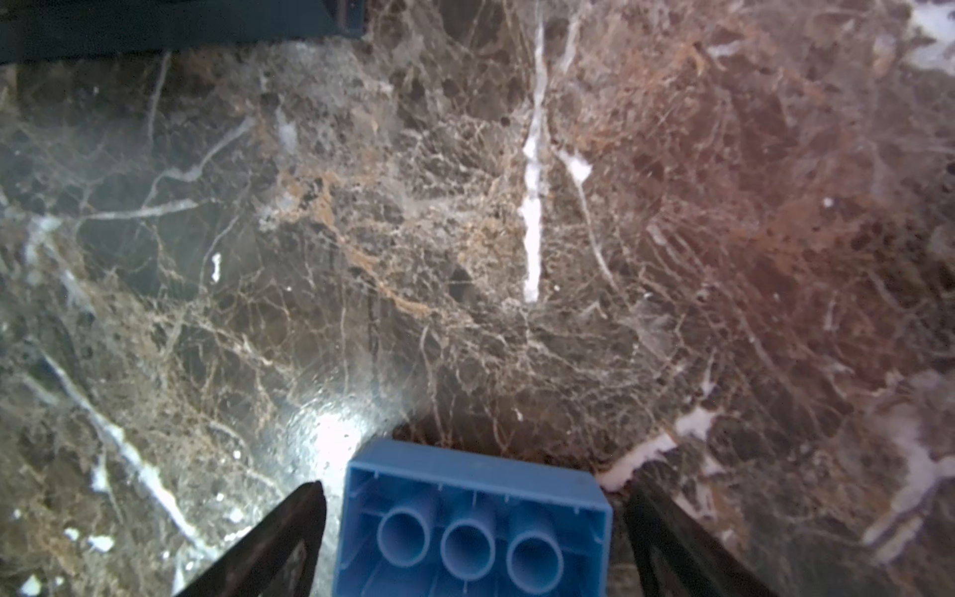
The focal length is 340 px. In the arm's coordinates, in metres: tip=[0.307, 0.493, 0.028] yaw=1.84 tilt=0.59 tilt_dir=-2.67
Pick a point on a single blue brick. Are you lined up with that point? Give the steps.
Single blue brick: at (473, 521)
Spot straight below the gripper: (470, 499)
Gap right in the picture ≈ 0.002 m
Gap up in the picture ≈ -0.001 m
Picture right, in the arm's axes = (cos(yaw), sin(yaw)) = (cos(1.84), sin(1.84)) = (-0.266, 0.964)
Picture up, in the arm's axes = (-sin(yaw), cos(yaw)) = (-0.964, -0.266)
Move = gap right × picture right + gap up × picture up = 0.002 × (-0.266, 0.964) + (-0.001) × (-0.964, -0.266) = (0.000, 0.002) m
Target = tip + move = (0.307, 0.493) + (0.000, 0.002) = (0.307, 0.495) m
Distance to move = √(0.000² + 0.002²) = 0.002 m
Lined up (within 0.02 m)? 0.002 < 0.02, so yes
